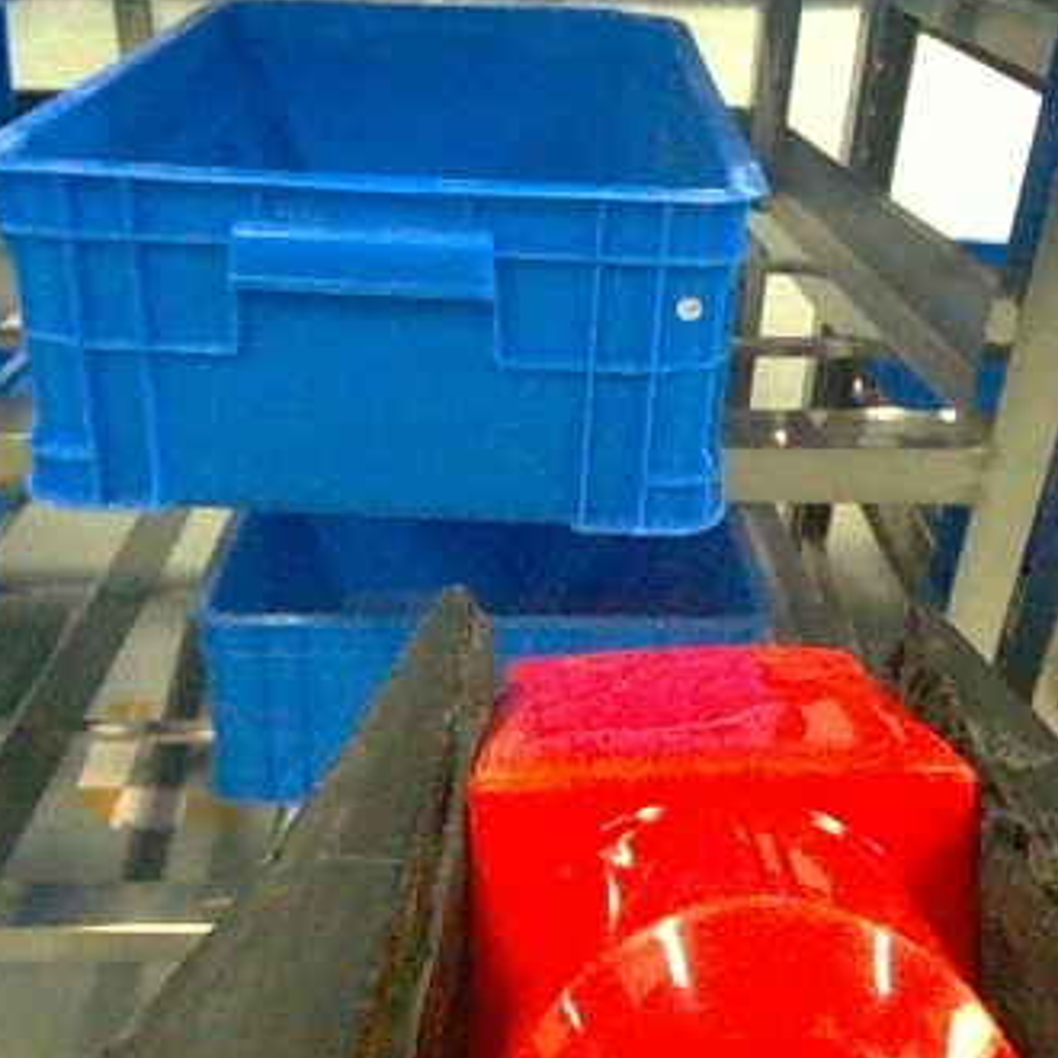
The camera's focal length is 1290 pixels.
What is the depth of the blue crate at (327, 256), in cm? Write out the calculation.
Physical size ~ 30.1 cm
Edges: (6, 241), (733, 277)
Size in pixels = sqrt((733 - 6)**2 + (277 - 241)**2) = 728 px
Distance from the camera = focal length * physical size / size in pixels = 1290 * 30.1 / 728 = 53.3 cm
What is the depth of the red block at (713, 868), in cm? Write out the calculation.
Physical size ~ 2.8 cm
Edges: (472, 868), (973, 868)
Size in pixels = 973 - 472 = 501 px
Distance from the camera = focal length * physical size / size in pixels = 1290 * 2.8 / 501 = 7.2 cm
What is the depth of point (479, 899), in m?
0.069
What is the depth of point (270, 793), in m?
0.976
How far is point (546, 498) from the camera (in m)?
0.574
